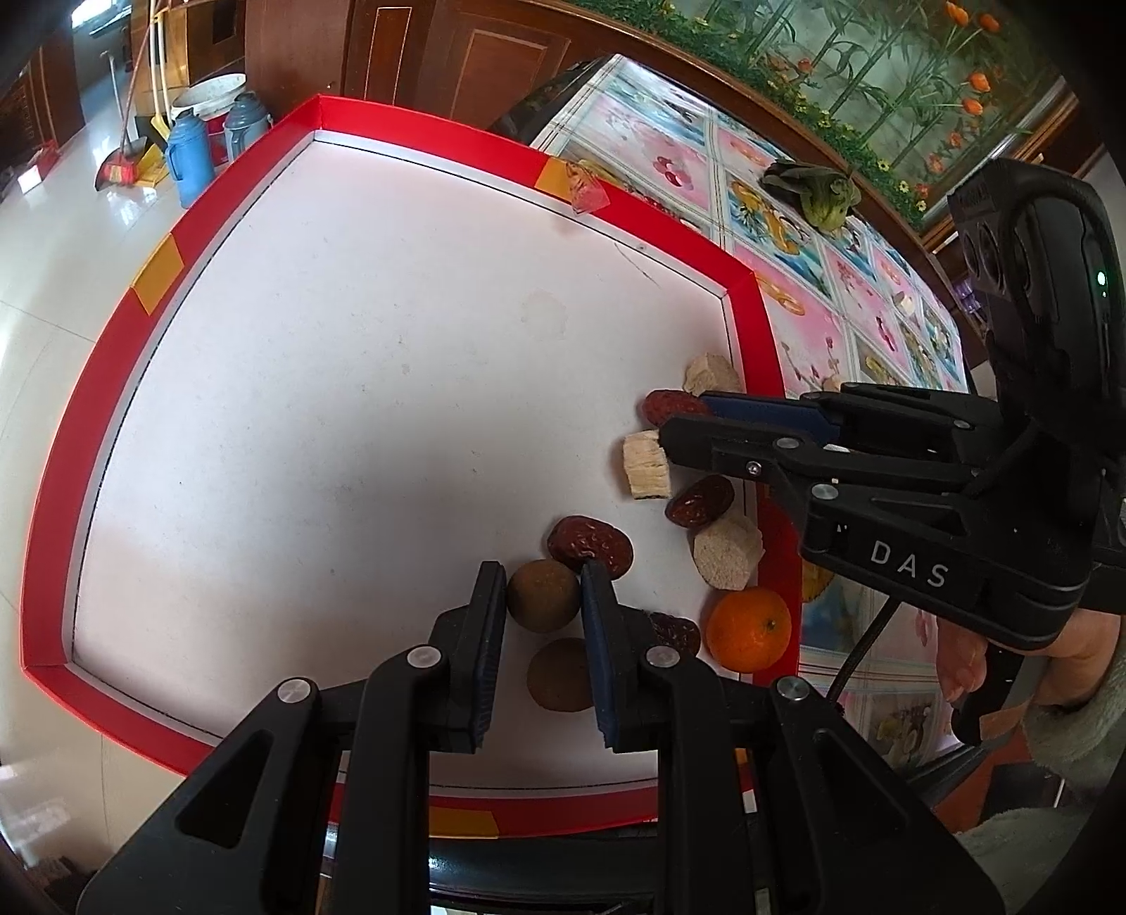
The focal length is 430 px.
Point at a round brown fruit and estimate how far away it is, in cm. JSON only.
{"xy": [541, 589], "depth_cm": 11.3}
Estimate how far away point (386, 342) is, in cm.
13.9
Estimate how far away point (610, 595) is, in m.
0.100
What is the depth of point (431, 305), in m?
0.151
